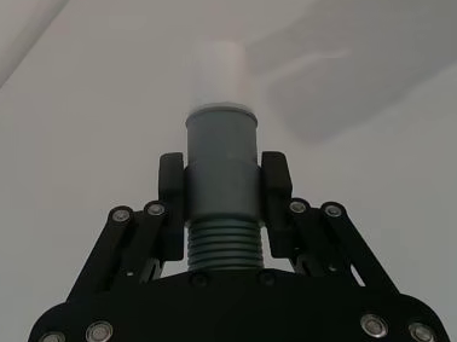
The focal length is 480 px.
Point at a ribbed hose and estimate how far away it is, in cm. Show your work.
Pixel: (221, 242)
Edges: (188, 243), (260, 242)
Apparent span = sqrt((260 - 188)^2 + (243 - 242)^2) = 72 px
Real span ≈ 2.3 cm
Depth = focal length * real span / apparent span = 480 * 2.3 / 72 = 15.3 cm
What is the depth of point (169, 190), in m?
0.154
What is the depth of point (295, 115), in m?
0.289
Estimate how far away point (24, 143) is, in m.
0.329
